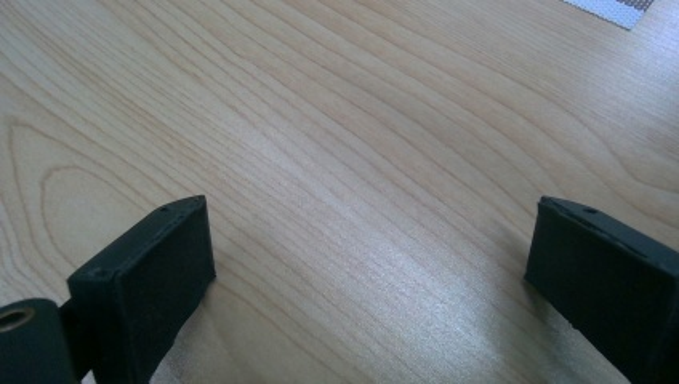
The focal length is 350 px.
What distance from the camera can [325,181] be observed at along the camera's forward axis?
0.113 metres

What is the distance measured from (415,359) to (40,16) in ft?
0.656

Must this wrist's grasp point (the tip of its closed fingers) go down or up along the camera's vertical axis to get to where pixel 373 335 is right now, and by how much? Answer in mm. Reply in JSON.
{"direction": "down", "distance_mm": 32}

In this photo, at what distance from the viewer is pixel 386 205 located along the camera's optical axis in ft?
0.358

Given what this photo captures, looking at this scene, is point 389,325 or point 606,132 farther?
point 606,132

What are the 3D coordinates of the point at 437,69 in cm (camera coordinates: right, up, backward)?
(3.8, 4.7, -13.5)

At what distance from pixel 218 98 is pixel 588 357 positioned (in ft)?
0.459

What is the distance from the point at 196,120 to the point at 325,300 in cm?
7.8

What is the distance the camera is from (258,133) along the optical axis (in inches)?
4.79

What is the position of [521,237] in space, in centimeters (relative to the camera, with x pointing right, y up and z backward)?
(5.5, -1.4, -10.4)

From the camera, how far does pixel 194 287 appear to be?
0.079m

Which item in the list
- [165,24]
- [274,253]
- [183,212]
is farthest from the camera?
[165,24]

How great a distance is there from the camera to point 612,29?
0.145 meters

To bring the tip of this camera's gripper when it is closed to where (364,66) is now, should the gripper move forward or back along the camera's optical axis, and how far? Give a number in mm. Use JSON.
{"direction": "forward", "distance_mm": 23}

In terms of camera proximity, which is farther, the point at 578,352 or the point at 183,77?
the point at 183,77

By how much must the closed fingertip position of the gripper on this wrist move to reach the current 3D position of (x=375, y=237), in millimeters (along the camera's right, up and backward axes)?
(2, -7, 8)

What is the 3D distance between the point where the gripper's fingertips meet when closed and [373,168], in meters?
0.015

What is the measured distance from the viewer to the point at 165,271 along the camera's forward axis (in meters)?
0.068

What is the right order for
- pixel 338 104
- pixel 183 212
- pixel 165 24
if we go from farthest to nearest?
pixel 165 24, pixel 338 104, pixel 183 212

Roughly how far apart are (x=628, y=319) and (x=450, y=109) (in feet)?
0.274

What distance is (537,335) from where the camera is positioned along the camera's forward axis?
0.303 ft

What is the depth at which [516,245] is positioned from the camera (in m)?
0.103

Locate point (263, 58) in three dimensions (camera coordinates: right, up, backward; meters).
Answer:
(-0.030, 0.053, -0.138)

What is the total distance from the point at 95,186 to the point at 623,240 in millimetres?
141

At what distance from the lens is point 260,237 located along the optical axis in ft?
0.344

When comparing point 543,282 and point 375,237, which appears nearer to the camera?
point 543,282

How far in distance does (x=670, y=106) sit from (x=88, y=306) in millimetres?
183
